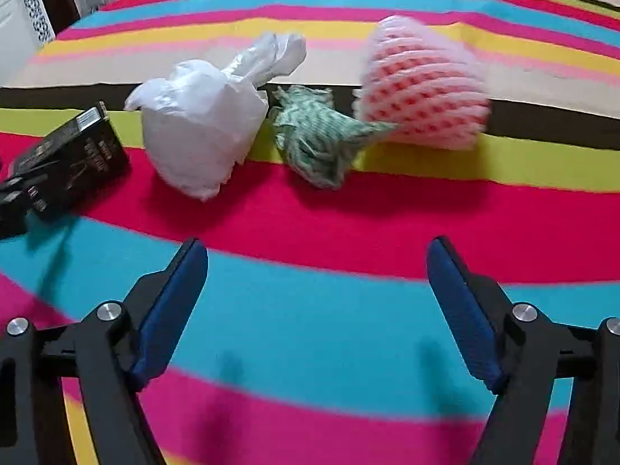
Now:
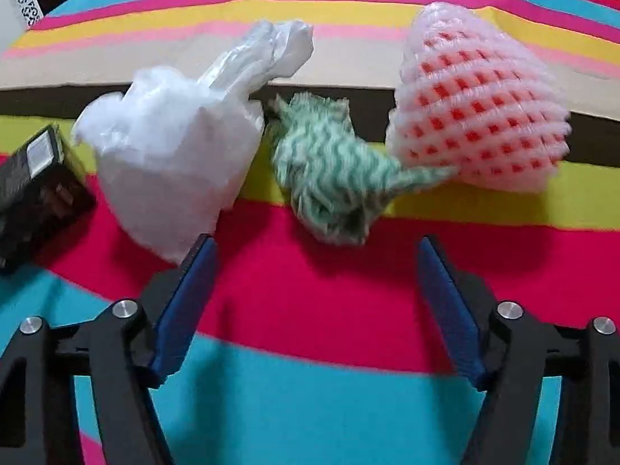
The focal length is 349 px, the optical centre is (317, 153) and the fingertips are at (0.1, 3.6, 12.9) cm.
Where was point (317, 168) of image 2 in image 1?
[305, 127]
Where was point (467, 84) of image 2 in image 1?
[405, 66]
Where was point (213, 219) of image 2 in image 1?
[230, 168]
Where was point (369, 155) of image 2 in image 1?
[340, 116]
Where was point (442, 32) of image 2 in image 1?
[390, 33]
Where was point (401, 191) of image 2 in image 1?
[361, 139]
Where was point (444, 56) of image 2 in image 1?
[389, 48]
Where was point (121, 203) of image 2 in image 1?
[165, 149]
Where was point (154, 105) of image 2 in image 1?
[193, 81]
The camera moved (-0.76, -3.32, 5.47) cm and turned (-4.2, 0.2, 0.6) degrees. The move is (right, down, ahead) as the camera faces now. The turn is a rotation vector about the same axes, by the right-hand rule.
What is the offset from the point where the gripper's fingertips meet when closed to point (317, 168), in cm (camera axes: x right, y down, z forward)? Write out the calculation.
In image 1: (305, 127)
Lens distortion: small
Without the rotation = (305, 127) rotated by (4.2, -0.2, -0.6) degrees = (303, 101)
Shift in y = 101 − 168 = -67 px
Pixels from centre = 101 − 153 = -52 px
Depth = (focal length × move down − pixels from centre × move ahead) ÷ shift = (349 × (-3.32) − (-52) × 5.47) ÷ (-67) = (-1158.68 − (-284.44)) ÷ (-67) = -874.24 ÷ (-67) = 13.0 cm
Right of the camera = (x − centre x) × depth ÷ focal length = (317 − 317) × 13.0 ÷ 349 = 0.0 cm
Down from the camera = (y − centre y) × depth ÷ focal length = (168 − 153) × 13.0 ÷ 349 = 0.6 cm
Offset = (right, down, depth) − fingertips = (0.0, 0.6, 13.0) − (0.1, 3.6, 12.9) = (-0.1, -3.0, 0.1) cm
Between the fingers? no
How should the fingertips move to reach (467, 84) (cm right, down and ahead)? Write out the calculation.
In image 1: (405, 66)
Lens distortion: too large to triangulate
Estimated depth ≈ 11.1 cm
Right of the camera ≈ 5.2 cm
Down from the camera ≈ -2.4 cm
Offset = (right, down, depth) − fingertips = (5.2, -2.4, 11.1) − (0.1, 3.6, 12.9) = (5.1, -6.0, -1.8) cm
Between the fingers? no
